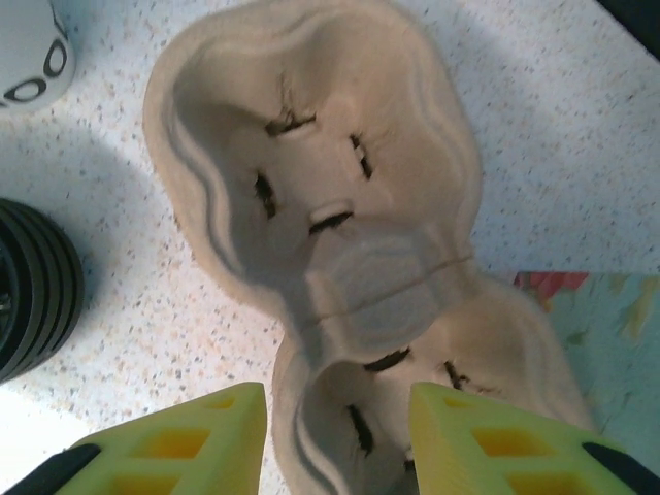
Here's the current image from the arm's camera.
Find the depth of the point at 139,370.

218 mm or so.

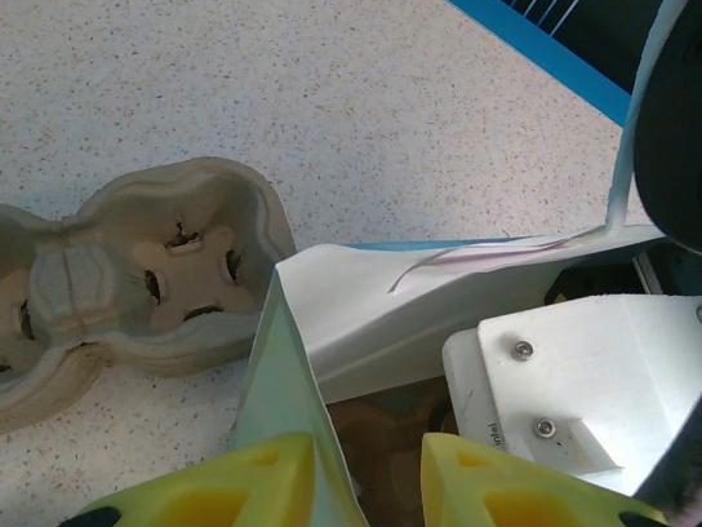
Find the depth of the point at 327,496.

96 mm or so.

